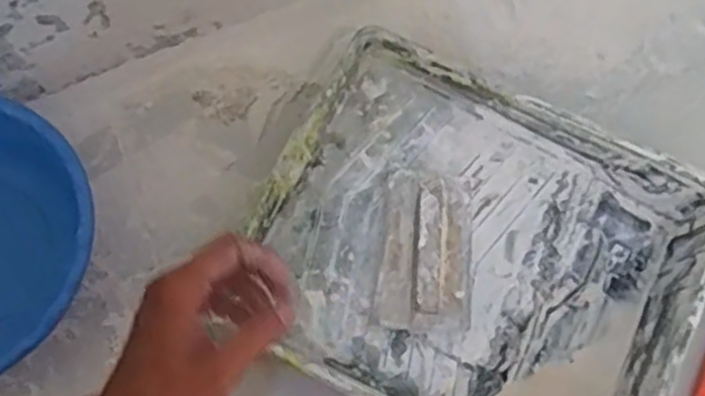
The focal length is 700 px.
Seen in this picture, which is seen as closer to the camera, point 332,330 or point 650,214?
point 332,330

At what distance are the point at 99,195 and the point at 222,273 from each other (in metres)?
0.258

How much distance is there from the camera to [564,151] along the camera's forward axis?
614 millimetres

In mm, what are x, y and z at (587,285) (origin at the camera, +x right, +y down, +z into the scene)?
(202, 75, 606)

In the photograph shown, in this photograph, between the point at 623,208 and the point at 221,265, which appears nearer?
the point at 221,265

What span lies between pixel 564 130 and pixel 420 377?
0.767 ft

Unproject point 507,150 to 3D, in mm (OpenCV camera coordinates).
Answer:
(134, -41, 609)

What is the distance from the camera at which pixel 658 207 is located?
0.617 meters

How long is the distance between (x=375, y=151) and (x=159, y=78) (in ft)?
0.751

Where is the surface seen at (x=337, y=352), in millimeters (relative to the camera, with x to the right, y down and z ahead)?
(-12, 122, 557)

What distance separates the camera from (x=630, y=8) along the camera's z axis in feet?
2.244

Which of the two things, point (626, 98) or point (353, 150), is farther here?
point (626, 98)

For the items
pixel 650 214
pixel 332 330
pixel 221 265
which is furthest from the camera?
pixel 650 214

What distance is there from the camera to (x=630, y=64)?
2.200 ft

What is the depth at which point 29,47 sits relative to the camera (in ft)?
1.908

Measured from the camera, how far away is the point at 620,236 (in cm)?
62.1

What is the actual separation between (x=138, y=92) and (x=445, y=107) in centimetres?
28.9

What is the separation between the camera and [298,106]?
0.658 meters

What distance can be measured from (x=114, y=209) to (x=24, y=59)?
147 mm

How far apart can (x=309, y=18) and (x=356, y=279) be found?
27.1cm

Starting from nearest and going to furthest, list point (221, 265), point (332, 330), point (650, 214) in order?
1. point (221, 265)
2. point (332, 330)
3. point (650, 214)

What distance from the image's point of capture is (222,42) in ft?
2.208

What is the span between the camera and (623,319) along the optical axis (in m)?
0.603
